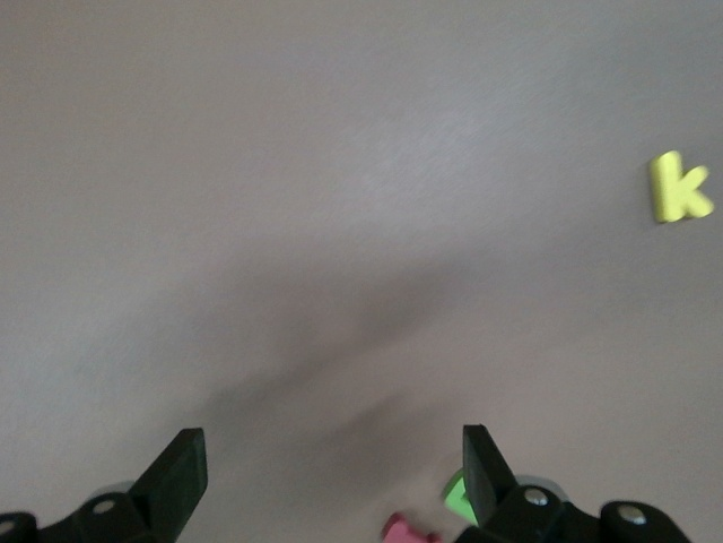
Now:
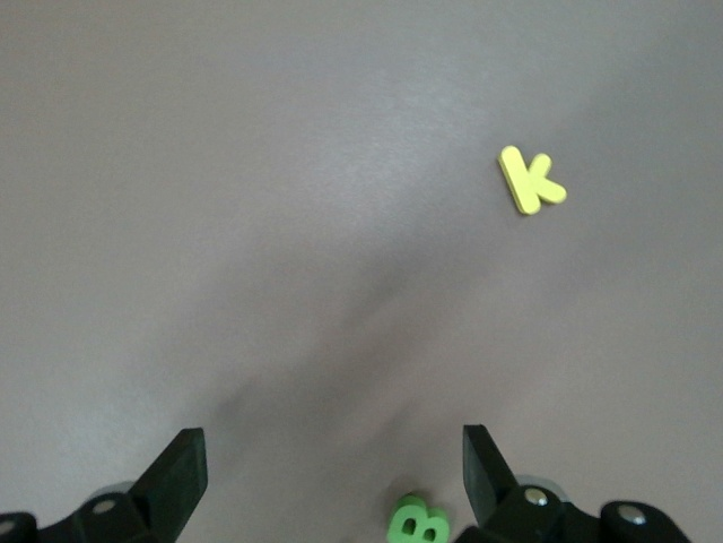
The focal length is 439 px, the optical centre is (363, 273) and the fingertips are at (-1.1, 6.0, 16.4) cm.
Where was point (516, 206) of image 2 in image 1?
[654, 213]
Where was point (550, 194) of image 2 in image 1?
[696, 206]
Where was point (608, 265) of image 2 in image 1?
out of view
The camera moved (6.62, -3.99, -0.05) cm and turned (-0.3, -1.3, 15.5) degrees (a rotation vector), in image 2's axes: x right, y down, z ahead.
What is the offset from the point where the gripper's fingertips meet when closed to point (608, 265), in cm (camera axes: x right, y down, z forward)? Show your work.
Same point in image 1: out of view, so can't triangulate
Depth by eye ≈ 21.7 cm
Right of the camera = (x - centre x) * depth / focal length = (608 - 363) * 21.7 / 439 = 12.1 cm
Down from the camera = (y - centre y) * depth / focal length = (265 - 273) * 21.7 / 439 = -0.4 cm
Offset = (right, down, depth) - fingertips = (12.1, -0.4, 21.7) - (-1.1, 6.0, 16.4) = (13.2, -6.4, 5.3) cm
Between the fingers? no
